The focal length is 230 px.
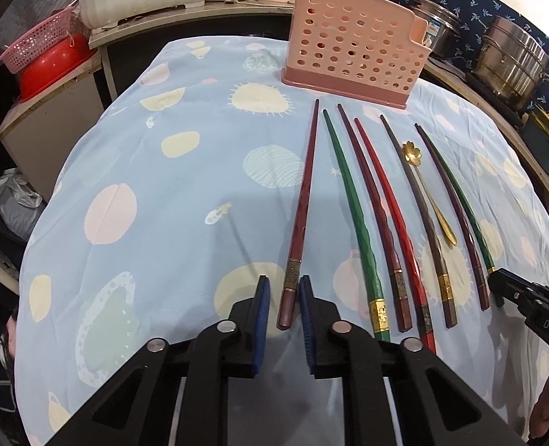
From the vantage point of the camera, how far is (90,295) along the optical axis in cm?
10.4

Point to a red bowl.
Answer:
[44, 62]

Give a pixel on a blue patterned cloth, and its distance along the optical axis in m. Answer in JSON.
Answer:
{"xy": [170, 210], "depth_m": 0.143}

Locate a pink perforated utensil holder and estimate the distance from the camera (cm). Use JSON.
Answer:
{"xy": [354, 47], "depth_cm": 20.7}

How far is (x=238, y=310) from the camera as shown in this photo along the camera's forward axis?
0.093 meters

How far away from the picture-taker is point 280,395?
94 mm

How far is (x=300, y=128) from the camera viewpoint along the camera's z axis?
20.9 cm

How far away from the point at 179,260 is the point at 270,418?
101 mm

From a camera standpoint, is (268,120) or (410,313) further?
(268,120)

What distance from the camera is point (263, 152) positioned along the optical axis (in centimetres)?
18.4

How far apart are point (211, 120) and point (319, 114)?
0.368ft

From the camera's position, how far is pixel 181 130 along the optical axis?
7.27 inches

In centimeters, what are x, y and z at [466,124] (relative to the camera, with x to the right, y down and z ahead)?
(34.9, -18.2, 29.1)

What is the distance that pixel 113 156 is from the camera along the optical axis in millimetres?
162

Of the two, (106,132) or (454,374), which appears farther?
(106,132)

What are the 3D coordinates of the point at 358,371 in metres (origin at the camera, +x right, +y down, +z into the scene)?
(0.023, 0.043, 0.054)

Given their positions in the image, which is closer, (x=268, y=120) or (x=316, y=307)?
(x=316, y=307)

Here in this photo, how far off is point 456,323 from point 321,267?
0.366ft

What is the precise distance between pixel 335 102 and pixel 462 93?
54.7 centimetres

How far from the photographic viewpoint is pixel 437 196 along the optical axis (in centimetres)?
18.7
